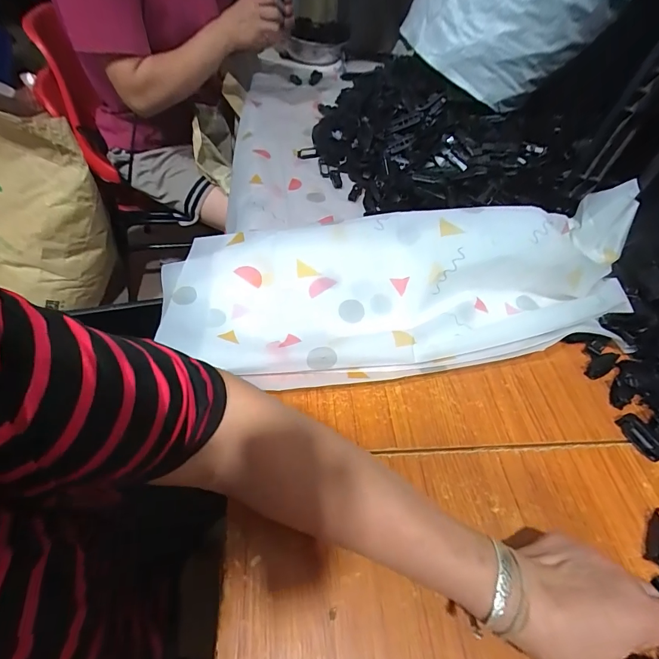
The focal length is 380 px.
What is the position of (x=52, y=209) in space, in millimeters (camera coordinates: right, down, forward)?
(-597, -259, 822)

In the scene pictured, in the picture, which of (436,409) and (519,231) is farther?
(519,231)

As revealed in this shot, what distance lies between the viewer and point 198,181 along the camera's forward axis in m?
0.81

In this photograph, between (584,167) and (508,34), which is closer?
(508,34)

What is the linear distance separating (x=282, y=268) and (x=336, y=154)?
13.18 inches

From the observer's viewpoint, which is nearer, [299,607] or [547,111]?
[299,607]

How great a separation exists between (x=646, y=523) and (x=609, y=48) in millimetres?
687

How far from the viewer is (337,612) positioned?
0.29 m

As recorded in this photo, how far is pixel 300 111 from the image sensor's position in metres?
0.80

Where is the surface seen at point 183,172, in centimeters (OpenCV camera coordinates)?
(-31.3, -33.7, 81.8)

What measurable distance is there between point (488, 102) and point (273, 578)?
71.1 centimetres

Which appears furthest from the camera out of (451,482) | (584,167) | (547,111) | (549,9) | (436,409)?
(547,111)

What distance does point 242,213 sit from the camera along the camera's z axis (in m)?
0.59

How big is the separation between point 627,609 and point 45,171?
3.504 ft

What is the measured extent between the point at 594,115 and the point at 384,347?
60.3cm

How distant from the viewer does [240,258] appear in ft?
1.62

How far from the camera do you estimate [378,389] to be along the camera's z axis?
1.374 ft

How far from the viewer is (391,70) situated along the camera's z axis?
0.83 m

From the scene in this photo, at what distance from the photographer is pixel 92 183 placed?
81.0 centimetres

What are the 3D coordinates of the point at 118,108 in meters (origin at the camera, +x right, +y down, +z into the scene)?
(-0.424, -0.444, 0.766)

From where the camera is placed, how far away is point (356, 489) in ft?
0.83

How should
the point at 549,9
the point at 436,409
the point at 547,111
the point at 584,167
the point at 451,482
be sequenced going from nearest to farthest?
the point at 451,482 < the point at 436,409 < the point at 549,9 < the point at 584,167 < the point at 547,111

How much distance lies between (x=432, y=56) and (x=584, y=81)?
10.36 inches
